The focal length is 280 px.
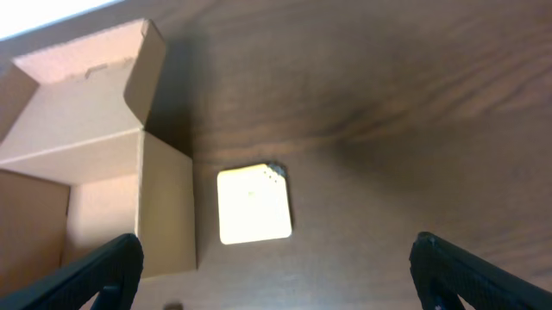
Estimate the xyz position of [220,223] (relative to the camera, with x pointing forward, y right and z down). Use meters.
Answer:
(0.311, -0.059, 0.078)

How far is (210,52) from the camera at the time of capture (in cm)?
40.3

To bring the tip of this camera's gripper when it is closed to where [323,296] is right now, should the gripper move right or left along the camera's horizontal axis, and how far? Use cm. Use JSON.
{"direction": "right", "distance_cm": 5.0}

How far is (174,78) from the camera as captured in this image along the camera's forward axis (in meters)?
0.40

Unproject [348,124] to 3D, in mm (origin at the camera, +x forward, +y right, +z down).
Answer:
(322, 86, -34)

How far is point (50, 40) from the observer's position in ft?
1.62

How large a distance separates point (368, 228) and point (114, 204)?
0.31 metres

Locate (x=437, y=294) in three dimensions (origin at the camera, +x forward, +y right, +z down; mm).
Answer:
(80, 48, 41)

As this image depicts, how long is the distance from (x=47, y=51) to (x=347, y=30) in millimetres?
376

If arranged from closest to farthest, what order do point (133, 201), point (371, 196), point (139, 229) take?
point (139, 229) → point (371, 196) → point (133, 201)

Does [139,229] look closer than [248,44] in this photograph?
Yes

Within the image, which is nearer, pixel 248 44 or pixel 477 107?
pixel 477 107

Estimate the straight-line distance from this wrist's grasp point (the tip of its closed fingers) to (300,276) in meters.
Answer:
0.21

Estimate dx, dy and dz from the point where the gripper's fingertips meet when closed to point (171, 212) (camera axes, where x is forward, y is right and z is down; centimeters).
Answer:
(18.4, -10.2, 2.4)

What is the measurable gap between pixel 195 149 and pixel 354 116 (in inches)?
7.88

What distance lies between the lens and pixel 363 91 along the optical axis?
1.082 feet

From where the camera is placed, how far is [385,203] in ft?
0.94

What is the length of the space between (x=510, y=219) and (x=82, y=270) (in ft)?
1.08

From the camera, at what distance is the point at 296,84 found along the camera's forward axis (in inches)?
13.92

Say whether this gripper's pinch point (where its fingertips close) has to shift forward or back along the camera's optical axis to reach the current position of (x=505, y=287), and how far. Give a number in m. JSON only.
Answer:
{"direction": "back", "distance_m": 0.033}

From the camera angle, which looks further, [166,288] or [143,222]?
[166,288]

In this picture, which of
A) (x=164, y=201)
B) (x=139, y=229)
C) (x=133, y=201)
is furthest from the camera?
(x=133, y=201)

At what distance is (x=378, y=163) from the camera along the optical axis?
302 millimetres

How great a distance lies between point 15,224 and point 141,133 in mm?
193

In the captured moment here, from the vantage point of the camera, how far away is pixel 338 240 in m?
0.29

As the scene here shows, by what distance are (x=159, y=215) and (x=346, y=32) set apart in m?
0.31

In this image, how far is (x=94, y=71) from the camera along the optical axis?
1.164 ft
